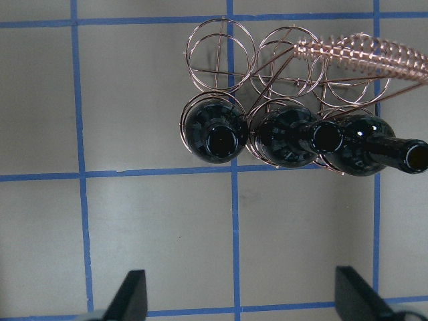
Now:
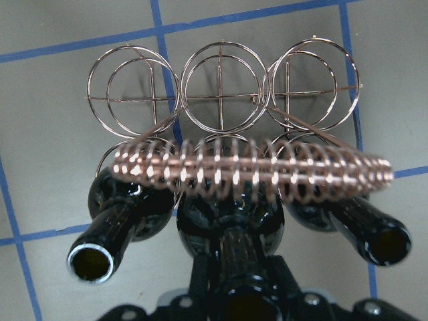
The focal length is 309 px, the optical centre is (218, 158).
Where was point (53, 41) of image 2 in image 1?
[142, 13]
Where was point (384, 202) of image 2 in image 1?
[392, 184]
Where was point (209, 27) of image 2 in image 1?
[270, 21]
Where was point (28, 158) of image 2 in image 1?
[104, 107]
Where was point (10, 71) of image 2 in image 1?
[102, 33]
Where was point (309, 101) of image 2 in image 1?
[341, 91]
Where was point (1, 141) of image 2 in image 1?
[84, 89]
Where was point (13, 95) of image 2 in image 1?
[102, 52]
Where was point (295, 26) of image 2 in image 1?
[338, 30]
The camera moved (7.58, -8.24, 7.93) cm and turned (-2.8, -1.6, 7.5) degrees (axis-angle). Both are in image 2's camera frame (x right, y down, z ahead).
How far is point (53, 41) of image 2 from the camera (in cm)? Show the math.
In image 1: (142, 13)
Lens distortion: small
With the camera's turn undone = (142, 13) rotated by (2.8, 1.6, -7.5) degrees = (130, 6)
Shift in x = 130 - 53 = 77 px
Pixels from centre = 130 - 218 = -88 px
Depth = (focal length * move right - pixels from centre * move ahead) / shift = (309 * 7.58 - (-88) * 7.93) / 77 = (2342.22 - (-697.84)) / 77 = 3040.06 / 77 = 39.5 cm
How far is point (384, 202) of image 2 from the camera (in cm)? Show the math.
In image 1: (392, 184)
Lens distortion: small
With the camera's turn undone = (392, 184) rotated by (2.8, 1.6, -7.5) degrees = (404, 145)
Shift in y = 145 - 202 = -57 px
Pixels from centre = 145 - 158 = -13 px
Depth = (focal length * move down - pixels from centre * move ahead) / shift = (309 * (-8.24) - (-13) * 7.93) / (-57) = (-2546.16 - (-103.09)) / (-57) = -2443.07 / (-57) = 42.9 cm
